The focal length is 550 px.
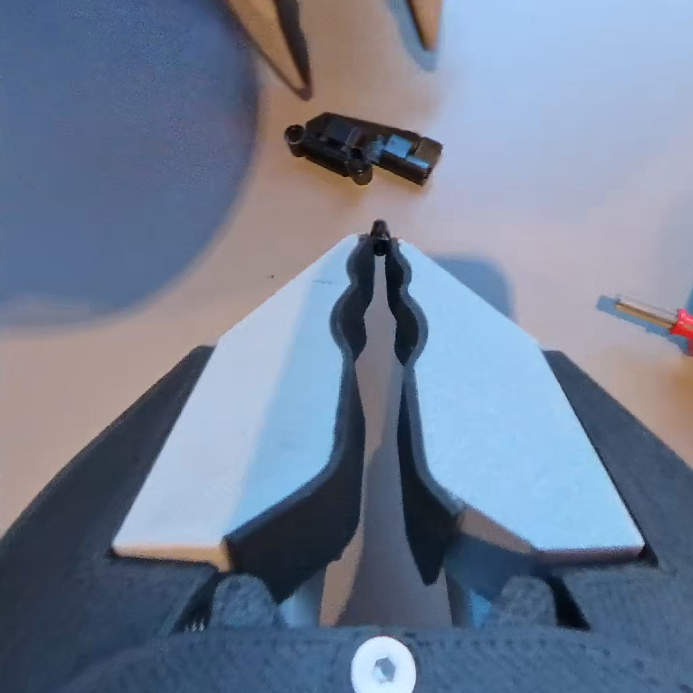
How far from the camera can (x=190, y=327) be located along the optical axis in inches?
7.13

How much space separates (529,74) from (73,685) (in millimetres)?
188

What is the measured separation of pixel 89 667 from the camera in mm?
58

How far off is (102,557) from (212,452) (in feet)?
0.058

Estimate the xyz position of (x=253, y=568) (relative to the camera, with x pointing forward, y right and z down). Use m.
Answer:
(0.068, -0.011, 0.026)

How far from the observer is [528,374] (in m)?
0.089

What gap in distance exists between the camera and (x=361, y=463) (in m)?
0.160

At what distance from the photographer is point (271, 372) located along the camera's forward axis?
0.092 meters

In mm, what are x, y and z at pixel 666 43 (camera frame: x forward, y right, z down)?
(162, 105, -99)

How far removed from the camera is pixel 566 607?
0.061 meters

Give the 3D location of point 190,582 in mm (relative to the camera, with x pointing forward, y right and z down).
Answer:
(65, -17, 26)

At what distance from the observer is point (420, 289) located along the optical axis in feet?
0.363

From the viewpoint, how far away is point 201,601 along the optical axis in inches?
2.50

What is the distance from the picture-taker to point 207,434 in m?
0.082
